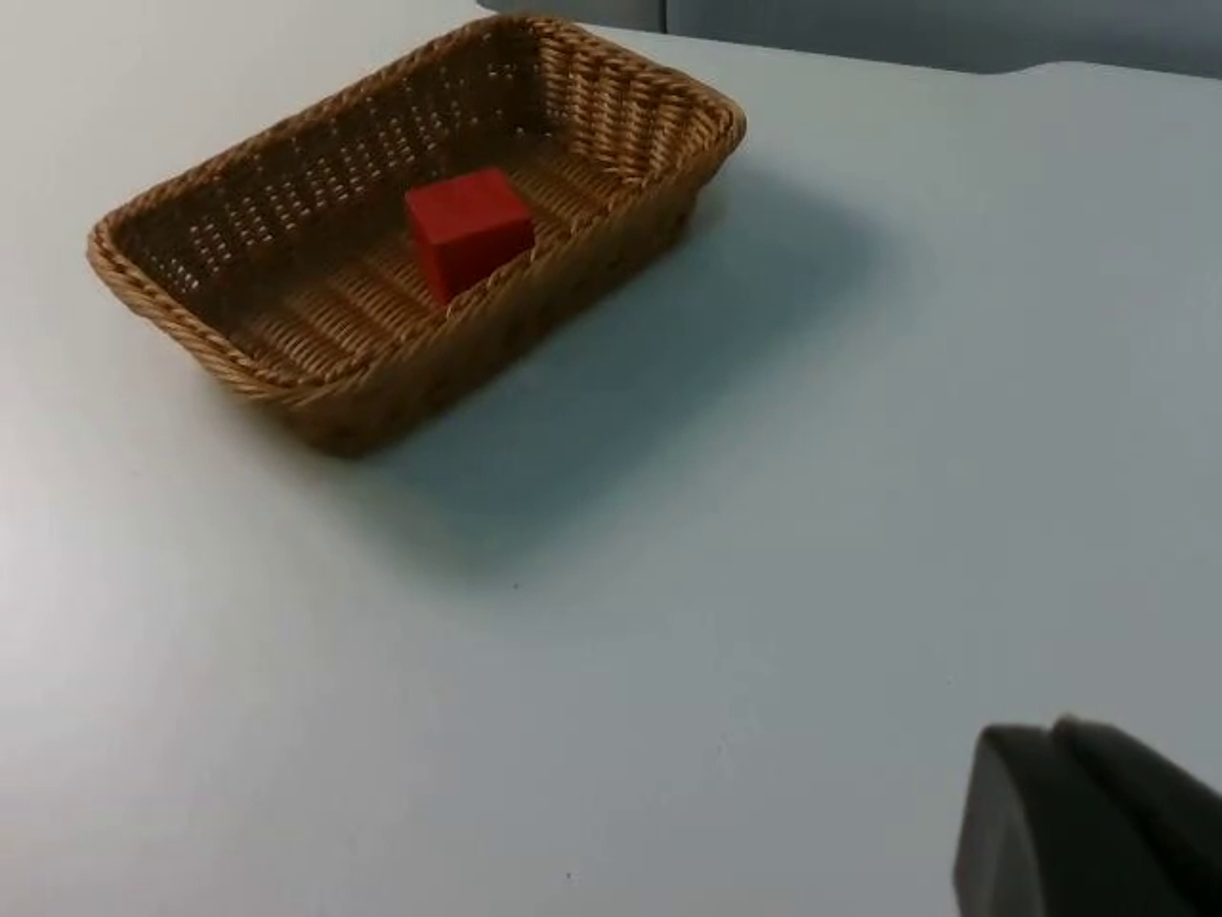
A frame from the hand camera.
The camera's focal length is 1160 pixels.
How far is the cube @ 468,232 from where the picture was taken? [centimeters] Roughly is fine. 55 centimeters.
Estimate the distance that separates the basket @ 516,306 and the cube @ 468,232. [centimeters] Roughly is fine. Straight line: 5 centimeters.
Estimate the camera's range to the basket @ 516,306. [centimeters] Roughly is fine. Somewhere near 53 centimeters.
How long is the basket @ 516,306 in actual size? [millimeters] 287 millimeters end to end.
